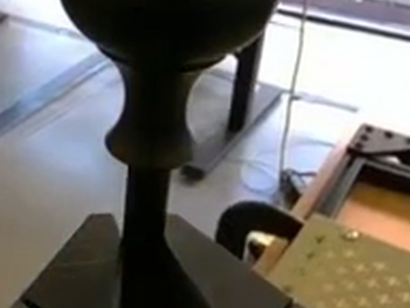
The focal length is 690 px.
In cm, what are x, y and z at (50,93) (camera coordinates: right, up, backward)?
(-62.6, 24.5, -273.0)

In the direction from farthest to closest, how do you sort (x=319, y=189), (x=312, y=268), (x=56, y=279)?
(x=319, y=189) → (x=312, y=268) → (x=56, y=279)

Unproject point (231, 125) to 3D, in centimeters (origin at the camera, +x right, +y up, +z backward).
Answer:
(8.5, 10.6, -258.8)

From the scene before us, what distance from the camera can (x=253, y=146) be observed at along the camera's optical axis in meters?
2.490

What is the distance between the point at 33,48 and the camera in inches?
121.12

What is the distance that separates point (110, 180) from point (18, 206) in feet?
1.080

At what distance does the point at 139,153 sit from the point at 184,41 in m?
0.018

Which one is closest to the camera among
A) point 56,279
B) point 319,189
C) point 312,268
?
point 56,279

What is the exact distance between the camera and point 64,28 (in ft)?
10.881

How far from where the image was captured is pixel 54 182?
7.236ft

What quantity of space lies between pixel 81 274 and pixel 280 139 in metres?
2.478

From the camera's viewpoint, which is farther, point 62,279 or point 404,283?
point 404,283

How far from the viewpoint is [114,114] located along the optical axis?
8.710 ft

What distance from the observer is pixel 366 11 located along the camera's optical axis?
3.571m

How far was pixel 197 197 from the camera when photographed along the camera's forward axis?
7.143ft

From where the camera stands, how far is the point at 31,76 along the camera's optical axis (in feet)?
9.322

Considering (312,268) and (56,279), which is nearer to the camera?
(56,279)

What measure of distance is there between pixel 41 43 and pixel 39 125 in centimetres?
75.0

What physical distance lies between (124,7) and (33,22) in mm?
3438

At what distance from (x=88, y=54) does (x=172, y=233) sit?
10.103 ft

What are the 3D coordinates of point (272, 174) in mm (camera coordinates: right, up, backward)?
(206, -65, -2355)

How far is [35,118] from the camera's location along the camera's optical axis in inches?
100.22
